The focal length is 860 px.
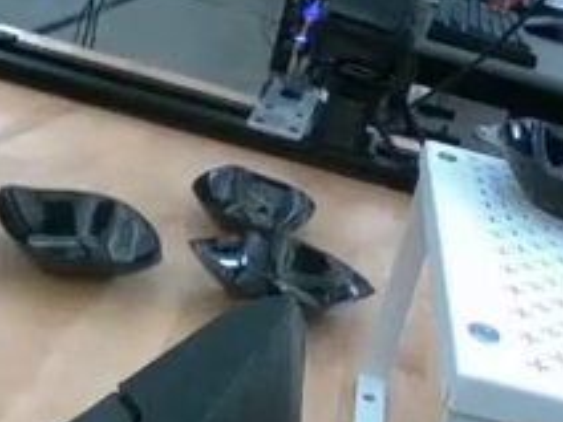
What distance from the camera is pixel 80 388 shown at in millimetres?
410

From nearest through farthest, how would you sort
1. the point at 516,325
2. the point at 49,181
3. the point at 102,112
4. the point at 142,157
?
the point at 516,325 → the point at 49,181 → the point at 142,157 → the point at 102,112

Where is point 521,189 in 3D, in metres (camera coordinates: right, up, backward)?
(0.101, 0.009, -0.353)

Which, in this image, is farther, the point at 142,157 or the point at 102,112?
the point at 102,112

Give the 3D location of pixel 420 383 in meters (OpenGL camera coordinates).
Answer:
(0.078, -0.095, -0.476)

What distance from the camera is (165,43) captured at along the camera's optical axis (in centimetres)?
328.5

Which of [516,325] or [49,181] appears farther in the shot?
[49,181]

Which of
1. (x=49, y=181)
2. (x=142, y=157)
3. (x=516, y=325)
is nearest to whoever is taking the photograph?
(x=516, y=325)

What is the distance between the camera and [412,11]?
2.377 feet

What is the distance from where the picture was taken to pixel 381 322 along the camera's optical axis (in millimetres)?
458

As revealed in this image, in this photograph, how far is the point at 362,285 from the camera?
522mm

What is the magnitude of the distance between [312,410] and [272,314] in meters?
0.348

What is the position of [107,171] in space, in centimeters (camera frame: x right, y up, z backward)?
(-12.5, 3.0, -64.6)

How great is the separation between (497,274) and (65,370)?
22.7 cm

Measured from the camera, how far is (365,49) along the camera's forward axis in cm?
72.4

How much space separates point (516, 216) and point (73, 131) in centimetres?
45.0

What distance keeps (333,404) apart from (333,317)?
0.088m

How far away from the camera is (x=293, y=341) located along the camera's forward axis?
9.6 cm

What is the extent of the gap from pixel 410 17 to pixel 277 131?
0.155 meters

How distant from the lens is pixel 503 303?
26.0 centimetres

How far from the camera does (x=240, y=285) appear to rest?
501mm

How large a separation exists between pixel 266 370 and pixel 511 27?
1.244 metres
